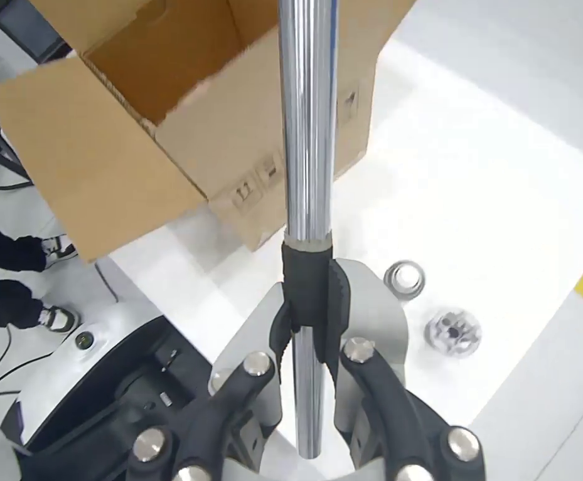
Less than 200 millimetres between the lens and the round flanged fitting at x=454, y=333?
no
I want to know how far the small metal cup at x=404, y=280 is from the camera. (Unit: mm) Leave out the unit.
309
Assess if the point at x=135, y=250 is at a larger distance from the camera than the metal rod at x=305, y=95.
yes
Farther one, the point at x=474, y=211 or the point at x=275, y=129?
point at x=474, y=211
Which one's further back, the point at x=422, y=195 or the point at x=368, y=96?
point at x=422, y=195
Find the distance between the point at x=520, y=236 and the camera. (Unit: mm) Leave out the unit.
395
How far from the camera would you say the point at x=528, y=301 is, in mm? Leave out the unit.
365
